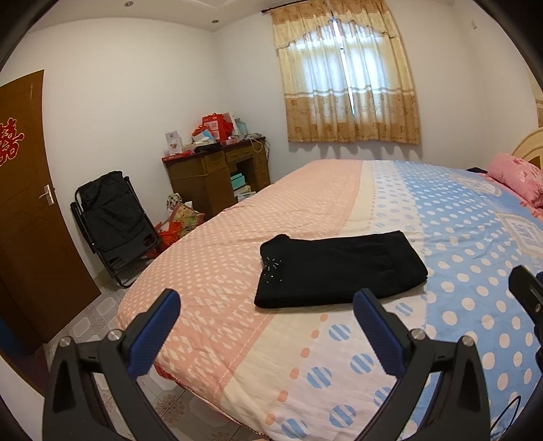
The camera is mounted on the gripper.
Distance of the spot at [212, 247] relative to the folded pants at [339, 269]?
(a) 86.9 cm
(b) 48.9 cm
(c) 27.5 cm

c

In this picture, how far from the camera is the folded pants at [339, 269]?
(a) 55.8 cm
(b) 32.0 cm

b

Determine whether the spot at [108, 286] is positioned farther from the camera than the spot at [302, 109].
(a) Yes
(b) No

b

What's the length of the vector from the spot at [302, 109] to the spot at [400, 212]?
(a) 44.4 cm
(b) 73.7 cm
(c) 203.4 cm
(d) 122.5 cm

c

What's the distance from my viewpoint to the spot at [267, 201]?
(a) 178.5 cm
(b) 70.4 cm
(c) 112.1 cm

b

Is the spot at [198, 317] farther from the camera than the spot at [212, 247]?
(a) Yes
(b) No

b

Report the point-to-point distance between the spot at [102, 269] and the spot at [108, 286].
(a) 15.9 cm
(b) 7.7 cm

a

